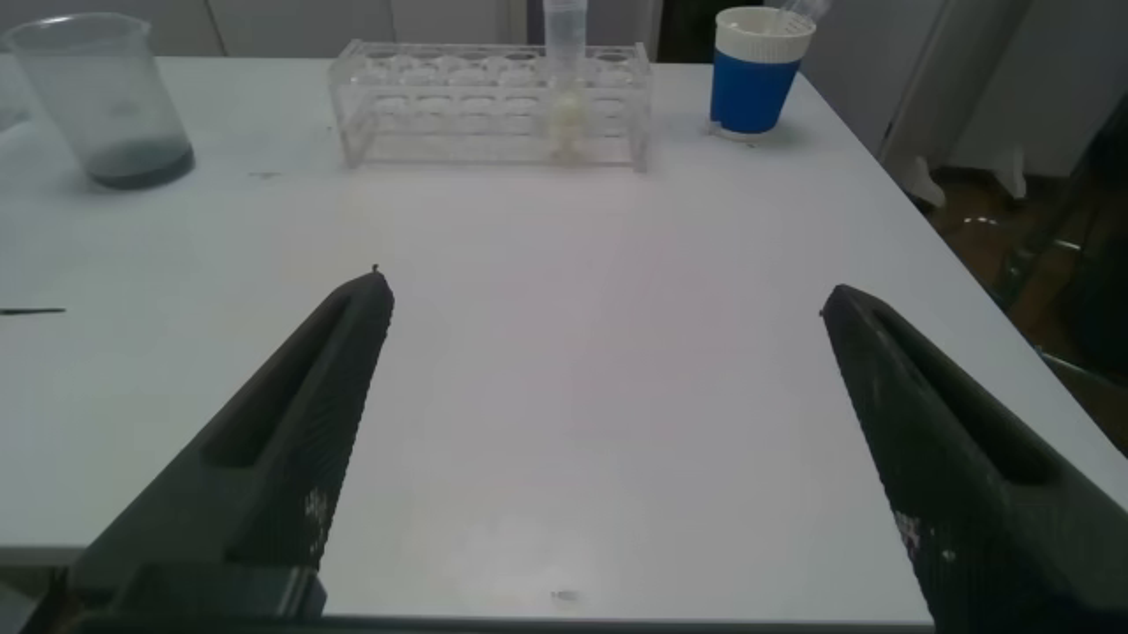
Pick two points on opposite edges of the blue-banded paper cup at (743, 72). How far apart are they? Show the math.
True size ≈ 6.2 cm
Edge pixels: (714, 71), (794, 76)
Size in the image = √((794 − 714)² + (76 − 71)²) = 80 px
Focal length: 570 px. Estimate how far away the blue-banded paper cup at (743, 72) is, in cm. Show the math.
Depth = focal length × true size / size in the image = 570 × 6.2 / 80 = 44.2 cm
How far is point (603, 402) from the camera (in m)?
0.283
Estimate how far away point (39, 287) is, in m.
0.343
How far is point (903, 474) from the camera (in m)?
0.091
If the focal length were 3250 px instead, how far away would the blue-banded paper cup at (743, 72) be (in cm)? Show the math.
Depth = focal length × true size / size in the image = 3250 × 6.2 / 80 = 251.9 cm
